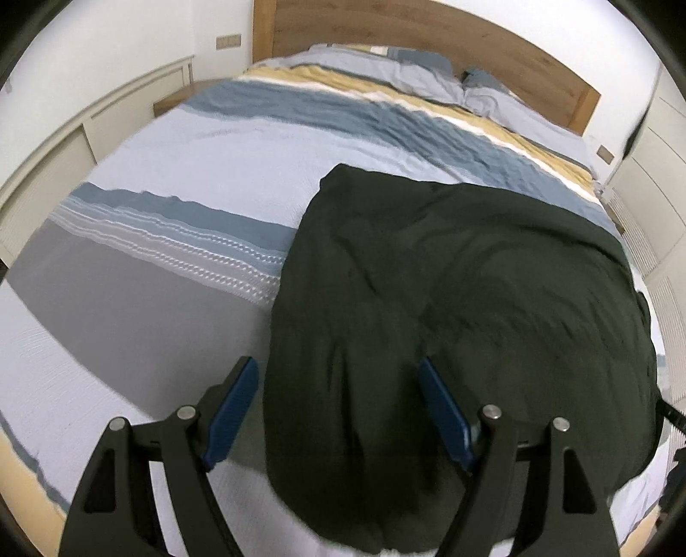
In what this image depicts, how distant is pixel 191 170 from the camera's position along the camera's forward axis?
1.131ft

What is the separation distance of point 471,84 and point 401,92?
1.187 feet

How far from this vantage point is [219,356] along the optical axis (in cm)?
21.2

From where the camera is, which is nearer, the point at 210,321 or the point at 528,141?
the point at 210,321

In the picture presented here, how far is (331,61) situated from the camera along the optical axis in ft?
2.334

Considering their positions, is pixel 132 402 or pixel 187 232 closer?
pixel 132 402

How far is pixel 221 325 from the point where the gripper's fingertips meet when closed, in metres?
0.149

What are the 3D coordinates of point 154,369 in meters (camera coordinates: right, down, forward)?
(-0.174, 0.077, 0.191)

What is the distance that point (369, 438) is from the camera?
0.102m

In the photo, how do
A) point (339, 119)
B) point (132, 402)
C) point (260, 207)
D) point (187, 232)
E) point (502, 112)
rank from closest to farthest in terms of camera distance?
1. point (132, 402)
2. point (187, 232)
3. point (260, 207)
4. point (339, 119)
5. point (502, 112)

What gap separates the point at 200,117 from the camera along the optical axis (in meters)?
0.446

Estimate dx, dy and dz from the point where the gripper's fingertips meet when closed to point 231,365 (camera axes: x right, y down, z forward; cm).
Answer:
(-9.5, 3.5, 7.9)

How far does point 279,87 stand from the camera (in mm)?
606

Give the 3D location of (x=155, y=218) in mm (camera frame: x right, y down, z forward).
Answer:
(-252, -93, 284)

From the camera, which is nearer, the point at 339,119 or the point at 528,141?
the point at 339,119

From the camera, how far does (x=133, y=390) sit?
0.175 metres

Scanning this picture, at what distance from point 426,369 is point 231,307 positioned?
197 mm

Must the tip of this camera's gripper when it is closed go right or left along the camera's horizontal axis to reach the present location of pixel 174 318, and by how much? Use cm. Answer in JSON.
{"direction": "left", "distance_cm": 16.5}

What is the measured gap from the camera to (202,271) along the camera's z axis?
0.837ft

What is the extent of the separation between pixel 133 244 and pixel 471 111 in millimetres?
1052

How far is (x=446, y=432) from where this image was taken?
7.7 centimetres

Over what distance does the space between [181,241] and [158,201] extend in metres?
0.108

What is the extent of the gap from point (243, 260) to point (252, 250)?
0.016 meters

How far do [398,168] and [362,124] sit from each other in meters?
0.196

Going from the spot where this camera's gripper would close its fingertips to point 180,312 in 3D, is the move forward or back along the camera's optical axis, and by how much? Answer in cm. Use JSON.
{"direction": "forward", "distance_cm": 9.5}

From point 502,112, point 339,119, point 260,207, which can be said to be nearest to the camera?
point 260,207

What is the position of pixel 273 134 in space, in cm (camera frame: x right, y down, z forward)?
(-12.8, -29.3, 43.1)
